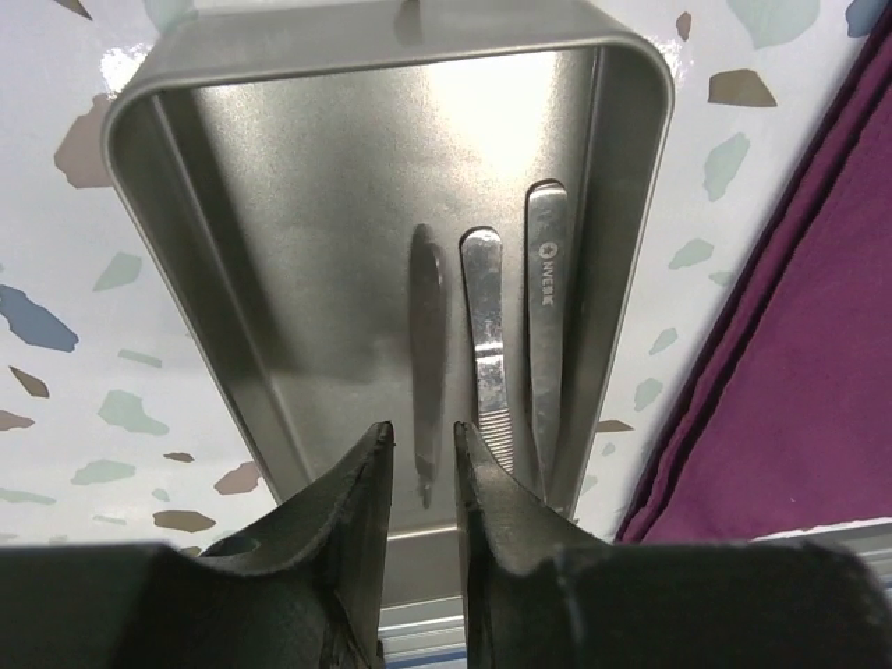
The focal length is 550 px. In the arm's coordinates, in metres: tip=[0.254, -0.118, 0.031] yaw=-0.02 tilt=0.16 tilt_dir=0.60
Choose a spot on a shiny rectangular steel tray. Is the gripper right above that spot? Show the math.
Shiny rectangular steel tray: at (283, 142)
Going straight down, the gripper lands at: (418, 374)
Error right in the image ≈ -0.025 m
Error up in the image ≈ 0.073 m
Image right, in the arm's axes = (cos(yaw), sin(yaw)) = (cos(-0.02), sin(-0.02)) = (1.000, -0.020)
Image up, in the arm's axes = (-sin(yaw), cos(yaw)) = (0.020, 1.000)
Move = error right × image right + error up × image up = -0.025 × (1.000, -0.020) + 0.073 × (0.020, 1.000) = (-0.024, 0.073) m
New position = tip + move = (0.254, -0.118) + (-0.024, 0.073) = (0.230, -0.045) m
Distance to move = √((-0.024)² + 0.073²) = 0.077 m
Lined up (within 0.02 m)? 0.077 ≥ 0.02, so no
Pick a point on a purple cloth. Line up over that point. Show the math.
Purple cloth: at (775, 445)
Going straight down, the gripper lands at: (418, 374)
Error right in the image ≈ 0.143 m
Error up in the image ≈ -0.059 m
Image right, in the arm's axes = (cos(yaw), sin(yaw)) = (cos(-0.02), sin(-0.02)) = (1.000, -0.020)
Image up, in the arm's axes = (-sin(yaw), cos(yaw)) = (0.020, 1.000)
Move = error right × image right + error up × image up = 0.143 × (1.000, -0.020) + (-0.059) × (0.020, 1.000) = (0.142, -0.062) m
New position = tip + move = (0.254, -0.118) + (0.142, -0.062) = (0.396, -0.180) m
Distance to move = √(0.142² + (-0.062)²) = 0.155 m
Lined up already (within 0.02 m)? 0.155 ≥ 0.02, so no
